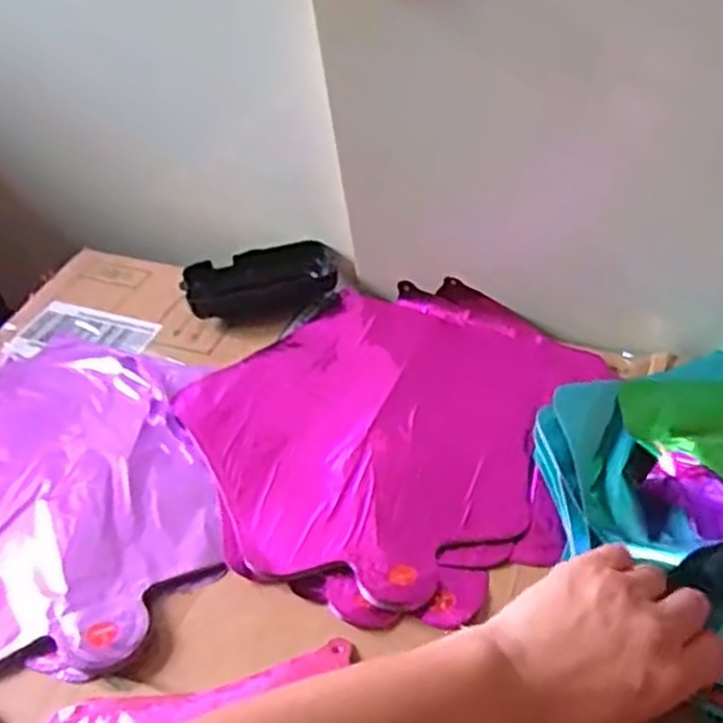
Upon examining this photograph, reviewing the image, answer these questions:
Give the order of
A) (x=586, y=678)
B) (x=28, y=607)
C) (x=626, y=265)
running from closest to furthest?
1. (x=586, y=678)
2. (x=28, y=607)
3. (x=626, y=265)

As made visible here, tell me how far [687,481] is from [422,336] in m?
0.243

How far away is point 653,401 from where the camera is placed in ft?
1.552

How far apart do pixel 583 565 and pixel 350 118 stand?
34.2 cm

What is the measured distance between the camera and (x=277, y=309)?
62.8 cm

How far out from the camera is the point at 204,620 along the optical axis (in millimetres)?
427

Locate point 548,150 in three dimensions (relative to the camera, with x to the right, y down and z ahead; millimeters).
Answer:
(151, -160, 649)

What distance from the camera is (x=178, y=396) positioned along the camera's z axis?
0.549 m

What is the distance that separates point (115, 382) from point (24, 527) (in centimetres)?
12.6

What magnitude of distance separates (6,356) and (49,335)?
3.3 centimetres

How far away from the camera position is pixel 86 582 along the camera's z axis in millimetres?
445

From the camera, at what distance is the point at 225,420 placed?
1.727 feet

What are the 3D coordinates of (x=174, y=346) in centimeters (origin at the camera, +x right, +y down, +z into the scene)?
(-13.2, -0.3, 60.6)

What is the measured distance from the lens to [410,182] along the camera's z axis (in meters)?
0.593

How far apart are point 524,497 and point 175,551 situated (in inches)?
8.02

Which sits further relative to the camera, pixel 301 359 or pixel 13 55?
pixel 13 55

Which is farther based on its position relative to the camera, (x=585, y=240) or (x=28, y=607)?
(x=585, y=240)

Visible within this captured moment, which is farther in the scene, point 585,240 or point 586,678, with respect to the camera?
point 585,240

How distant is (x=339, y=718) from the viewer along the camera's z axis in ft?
0.889

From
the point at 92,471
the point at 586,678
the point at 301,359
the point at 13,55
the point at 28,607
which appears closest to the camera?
the point at 586,678

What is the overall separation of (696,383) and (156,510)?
34.7 centimetres

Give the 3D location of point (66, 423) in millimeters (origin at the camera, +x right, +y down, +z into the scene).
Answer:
(-193, 48, 555)

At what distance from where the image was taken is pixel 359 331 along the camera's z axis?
595 mm
